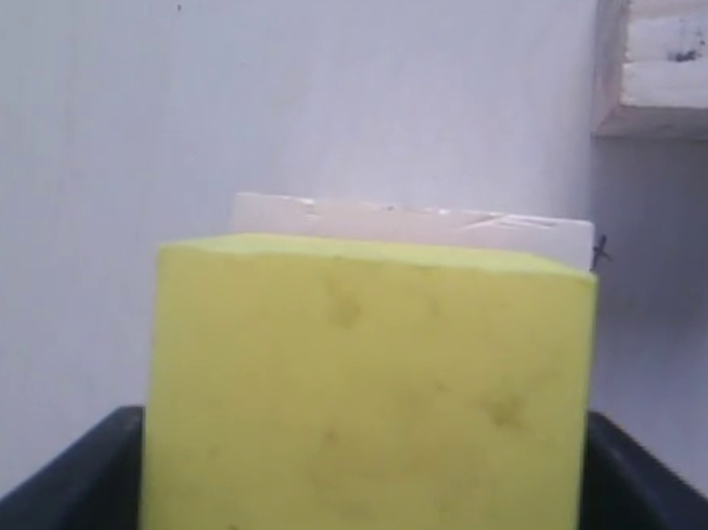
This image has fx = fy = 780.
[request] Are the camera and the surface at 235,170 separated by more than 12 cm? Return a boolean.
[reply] true
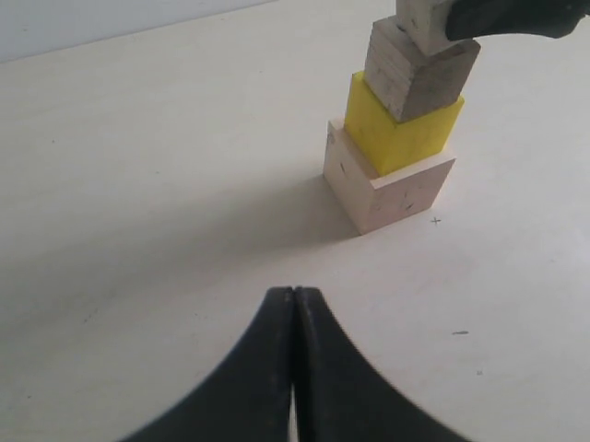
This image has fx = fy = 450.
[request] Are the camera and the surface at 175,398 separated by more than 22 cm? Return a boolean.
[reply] true
